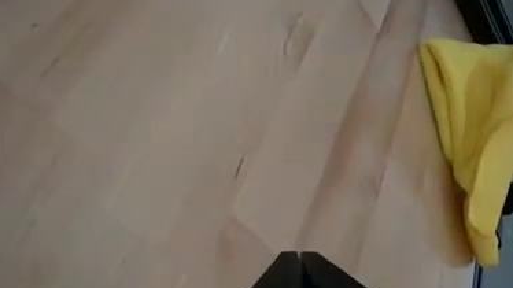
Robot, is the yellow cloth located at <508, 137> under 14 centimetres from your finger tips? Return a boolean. False
